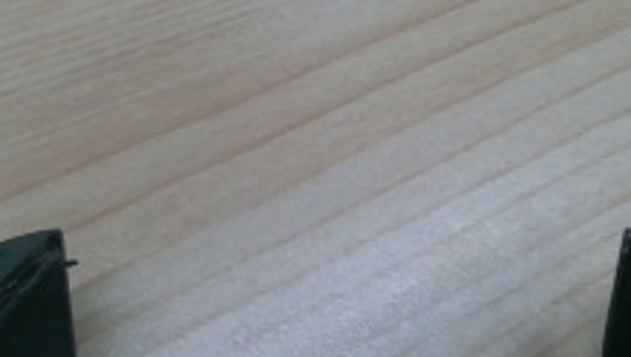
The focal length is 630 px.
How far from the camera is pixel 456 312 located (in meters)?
0.11

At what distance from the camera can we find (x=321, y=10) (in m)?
0.14

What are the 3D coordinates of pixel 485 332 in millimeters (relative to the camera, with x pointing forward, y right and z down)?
(106, 29, 26)

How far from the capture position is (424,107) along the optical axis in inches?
5.07

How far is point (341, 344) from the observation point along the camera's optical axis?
0.335 feet

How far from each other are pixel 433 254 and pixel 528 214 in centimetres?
2.1

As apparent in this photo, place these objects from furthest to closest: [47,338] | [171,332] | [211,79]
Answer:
[211,79]
[171,332]
[47,338]

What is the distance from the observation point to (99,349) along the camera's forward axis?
97mm

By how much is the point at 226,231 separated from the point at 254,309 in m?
0.01

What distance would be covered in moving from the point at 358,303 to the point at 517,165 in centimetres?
4.3

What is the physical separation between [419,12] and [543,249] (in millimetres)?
59

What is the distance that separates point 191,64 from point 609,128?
0.09 metres

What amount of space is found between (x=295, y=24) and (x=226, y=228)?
51 mm

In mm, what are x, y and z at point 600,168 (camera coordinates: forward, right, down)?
(126, 55, -2)

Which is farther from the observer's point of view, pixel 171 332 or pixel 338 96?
pixel 338 96

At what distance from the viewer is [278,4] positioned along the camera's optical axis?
0.456 feet

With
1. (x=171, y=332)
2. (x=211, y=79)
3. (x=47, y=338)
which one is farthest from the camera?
(x=211, y=79)

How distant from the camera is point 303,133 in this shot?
0.12 metres

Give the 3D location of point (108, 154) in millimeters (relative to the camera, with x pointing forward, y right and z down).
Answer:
(116, -39, -5)

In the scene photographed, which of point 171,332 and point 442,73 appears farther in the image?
point 442,73

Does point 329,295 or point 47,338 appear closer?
point 47,338

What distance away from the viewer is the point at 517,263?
11.3 cm

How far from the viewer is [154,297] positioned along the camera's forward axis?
10.3cm
